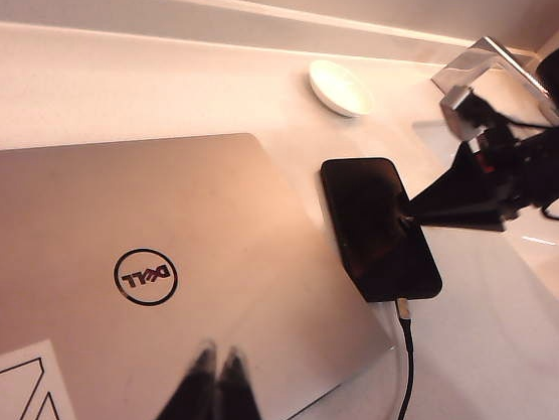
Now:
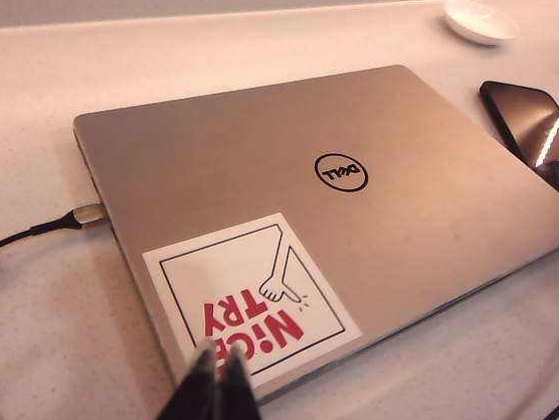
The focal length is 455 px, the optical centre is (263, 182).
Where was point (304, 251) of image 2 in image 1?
[65, 399]
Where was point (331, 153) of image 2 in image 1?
[141, 249]
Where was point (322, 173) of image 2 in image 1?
[122, 278]
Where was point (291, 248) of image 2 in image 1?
[49, 395]
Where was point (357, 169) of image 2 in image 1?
[167, 273]
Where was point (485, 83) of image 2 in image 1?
[325, 162]
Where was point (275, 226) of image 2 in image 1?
[38, 361]
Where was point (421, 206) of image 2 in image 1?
[227, 325]
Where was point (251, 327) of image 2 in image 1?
out of view
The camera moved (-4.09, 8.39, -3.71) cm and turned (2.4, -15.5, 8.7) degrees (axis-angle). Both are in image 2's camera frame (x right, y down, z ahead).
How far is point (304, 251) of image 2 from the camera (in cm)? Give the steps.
Match in image 1: (65, 399)
Lens distortion: small
With the camera's turn undone = (65, 399) rotated by (-2.4, 15.5, -8.7) degrees = (230, 425)
Disparity in y = 425 - 251 = 174 px
Pixels from centre = 425 - 182 = 243 px
Depth = (focal length * move down - pixels from centre * move ahead) / disparity = (455 * 8.39 - 243 * (-3.71)) / 174 = (3817.45 - (-901.53)) / 174 = 4718.98 / 174 = 27.1 cm
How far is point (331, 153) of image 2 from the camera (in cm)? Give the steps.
Match in image 1: (141, 249)
Lens distortion: small
With the camera's turn undone = (141, 249) rotated by (-2.4, 15.5, -8.7) degrees = (279, 274)
Disparity in y = 274 - 153 = 121 px
Pixels from centre = 274 - 182 = 92 px
Depth = (focal length * move down - pixels from centre * move ahead) / disparity = (455 * 8.39 - 92 * (-3.71)) / 121 = (3817.45 - (-341.32)) / 121 = 4158.77 / 121 = 34.4 cm
